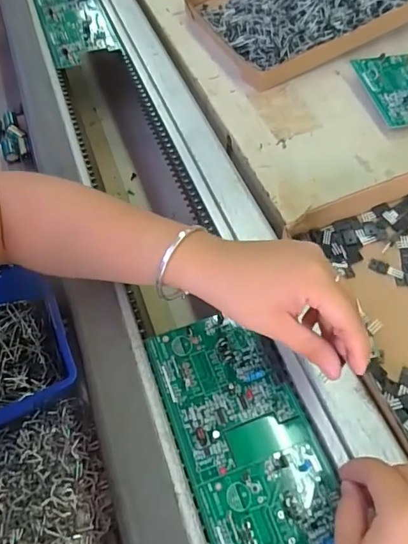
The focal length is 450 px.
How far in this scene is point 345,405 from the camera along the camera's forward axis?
357mm

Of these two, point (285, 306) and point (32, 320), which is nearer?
point (285, 306)

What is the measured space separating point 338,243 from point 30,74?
0.441 meters

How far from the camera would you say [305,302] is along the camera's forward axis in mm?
283

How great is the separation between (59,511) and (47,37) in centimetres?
60.0

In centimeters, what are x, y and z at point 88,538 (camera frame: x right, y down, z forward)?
(-8.6, 19.1, 35.4)

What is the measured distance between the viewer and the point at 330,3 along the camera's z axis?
580 mm

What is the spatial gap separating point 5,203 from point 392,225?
0.350 metres

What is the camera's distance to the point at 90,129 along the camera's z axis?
66.9 centimetres

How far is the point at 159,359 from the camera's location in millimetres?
375

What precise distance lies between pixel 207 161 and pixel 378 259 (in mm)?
195

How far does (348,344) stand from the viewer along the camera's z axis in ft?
0.953

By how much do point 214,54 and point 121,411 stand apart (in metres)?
0.473

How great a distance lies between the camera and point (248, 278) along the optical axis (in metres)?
0.293

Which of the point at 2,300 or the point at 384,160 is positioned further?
the point at 384,160

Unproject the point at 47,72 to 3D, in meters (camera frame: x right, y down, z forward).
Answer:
(-0.202, -0.258, 0.535)

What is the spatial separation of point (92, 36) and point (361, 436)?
0.597 m

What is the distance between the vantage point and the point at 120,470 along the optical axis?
0.326 m

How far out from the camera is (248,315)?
30.0cm

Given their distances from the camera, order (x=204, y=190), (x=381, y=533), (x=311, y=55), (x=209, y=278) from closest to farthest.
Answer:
(x=381, y=533) → (x=209, y=278) → (x=204, y=190) → (x=311, y=55)

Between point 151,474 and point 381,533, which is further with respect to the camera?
point 151,474

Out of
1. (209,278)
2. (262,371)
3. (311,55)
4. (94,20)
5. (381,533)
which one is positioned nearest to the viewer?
(381,533)

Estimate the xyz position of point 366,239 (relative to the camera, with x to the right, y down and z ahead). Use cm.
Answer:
(15.2, -3.4, 43.3)
